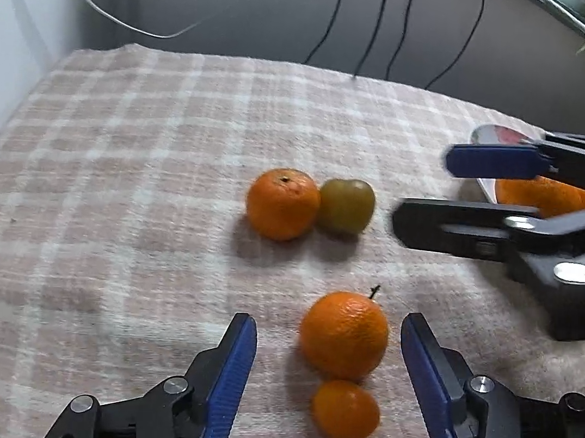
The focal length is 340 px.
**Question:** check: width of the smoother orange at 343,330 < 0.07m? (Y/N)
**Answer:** Y

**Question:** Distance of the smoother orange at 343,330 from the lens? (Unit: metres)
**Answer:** The camera is 0.123m from the smoother orange at 343,330.

